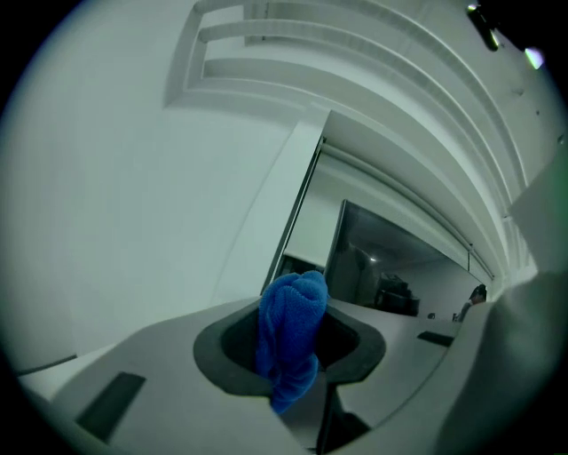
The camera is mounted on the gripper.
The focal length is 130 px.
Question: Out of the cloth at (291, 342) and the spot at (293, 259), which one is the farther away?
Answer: The spot at (293, 259), I'd say.

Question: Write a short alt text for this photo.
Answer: Fisheye view of a gripper holding fabric

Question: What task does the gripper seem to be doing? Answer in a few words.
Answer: Picking up a cloth

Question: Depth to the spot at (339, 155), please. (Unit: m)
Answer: About 0.645 m from the camera.

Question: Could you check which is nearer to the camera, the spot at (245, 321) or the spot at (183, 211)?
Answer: I'd say the spot at (245, 321).

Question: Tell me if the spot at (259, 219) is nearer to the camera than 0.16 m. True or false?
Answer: false

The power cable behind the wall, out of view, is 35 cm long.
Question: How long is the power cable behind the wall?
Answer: The power cable behind the wall is 35 cm long.

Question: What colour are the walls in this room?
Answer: The walls are white.

